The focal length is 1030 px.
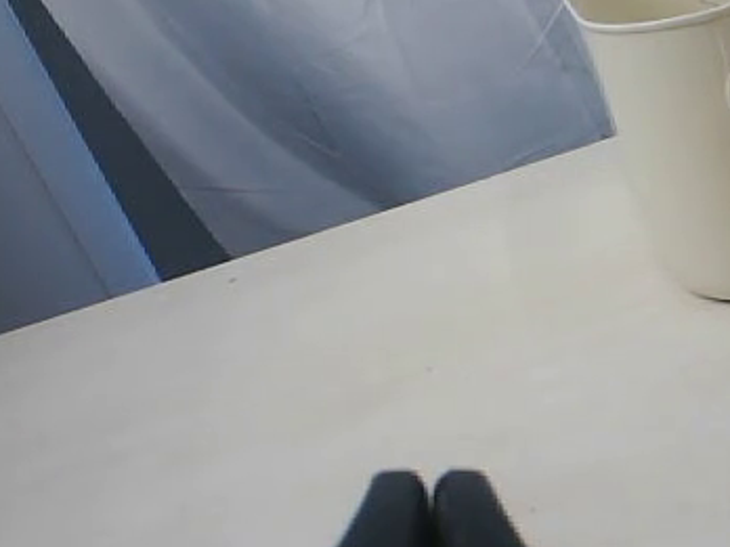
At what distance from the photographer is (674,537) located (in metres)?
0.364

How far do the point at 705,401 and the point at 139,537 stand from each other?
10.24 inches

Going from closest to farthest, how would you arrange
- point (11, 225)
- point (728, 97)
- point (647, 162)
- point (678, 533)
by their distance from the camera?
point (678, 533)
point (728, 97)
point (647, 162)
point (11, 225)

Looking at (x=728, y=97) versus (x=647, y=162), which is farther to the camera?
(x=647, y=162)

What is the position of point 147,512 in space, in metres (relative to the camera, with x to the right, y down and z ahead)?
(-0.102, 0.113, 0.497)

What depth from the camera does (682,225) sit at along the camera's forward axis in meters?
0.458

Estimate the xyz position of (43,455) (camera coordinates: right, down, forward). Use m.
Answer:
(-0.176, 0.100, 0.582)

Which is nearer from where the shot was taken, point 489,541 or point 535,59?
point 489,541

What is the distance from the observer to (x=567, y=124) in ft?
2.749

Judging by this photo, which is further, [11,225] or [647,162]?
[11,225]

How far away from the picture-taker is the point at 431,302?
0.571m

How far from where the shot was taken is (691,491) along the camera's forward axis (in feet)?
1.249

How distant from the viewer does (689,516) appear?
1.215 feet

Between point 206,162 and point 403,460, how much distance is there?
22.70 inches

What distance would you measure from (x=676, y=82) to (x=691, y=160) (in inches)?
1.48

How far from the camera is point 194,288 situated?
708 millimetres

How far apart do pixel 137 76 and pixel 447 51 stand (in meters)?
0.288

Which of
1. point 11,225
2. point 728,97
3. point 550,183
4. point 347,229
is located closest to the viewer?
point 728,97

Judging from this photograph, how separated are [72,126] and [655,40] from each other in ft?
2.442

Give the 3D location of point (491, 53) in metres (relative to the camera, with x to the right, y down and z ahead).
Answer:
(0.101, -0.174, 0.812)

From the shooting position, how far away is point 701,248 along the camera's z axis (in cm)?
45.8

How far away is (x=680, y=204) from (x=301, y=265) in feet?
0.957

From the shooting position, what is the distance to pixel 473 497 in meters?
0.108
